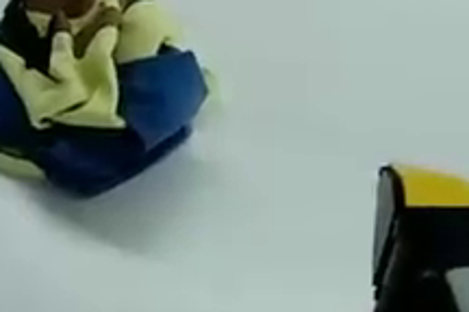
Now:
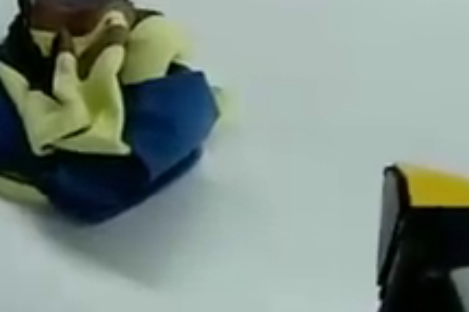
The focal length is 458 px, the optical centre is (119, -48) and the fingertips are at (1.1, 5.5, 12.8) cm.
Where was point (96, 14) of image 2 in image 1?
out of view
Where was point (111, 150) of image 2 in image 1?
[107, 124]
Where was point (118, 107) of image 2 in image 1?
[112, 84]
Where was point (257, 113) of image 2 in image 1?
[244, 96]
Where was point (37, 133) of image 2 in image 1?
[35, 108]
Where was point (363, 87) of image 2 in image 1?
[348, 74]
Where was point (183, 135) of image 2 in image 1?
[174, 111]
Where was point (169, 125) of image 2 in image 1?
[161, 101]
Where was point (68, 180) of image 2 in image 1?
[65, 154]
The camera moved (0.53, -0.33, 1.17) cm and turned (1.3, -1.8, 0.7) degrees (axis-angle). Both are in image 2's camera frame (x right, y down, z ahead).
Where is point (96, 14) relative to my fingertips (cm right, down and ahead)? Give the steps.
Match in image 1: out of view, so can't triangulate
Depth by eye ≈ 27.3 cm
Right of the camera = (x − centre x) × depth ÷ focal length = (96 − 119) × 27.3 ÷ 458 = -1.4 cm
Down from the camera = (y − centre y) × depth ÷ focal length = (14 − (-48)) × 27.3 ÷ 458 = 3.7 cm
Offset = (right, down, depth) − fingertips = (-1.4, 3.7, 27.3) − (1.1, 5.5, 12.8) = (-2.5, -1.8, 14.5) cm
Would the fingertips close on that exact spot? no
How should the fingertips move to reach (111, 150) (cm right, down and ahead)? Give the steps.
Match in image 1: (107, 124)
Lens distortion: too large to triangulate
Depth by eye ≈ 18.8 cm
Right of the camera ≈ -0.3 cm
Down from the camera ≈ 8.7 cm
Offset = (right, down, depth) − fingertips = (-0.3, 8.7, 18.8) − (1.1, 5.5, 12.8) = (-1.4, 3.2, 6.0) cm
Would the fingertips close on that exact spot? no
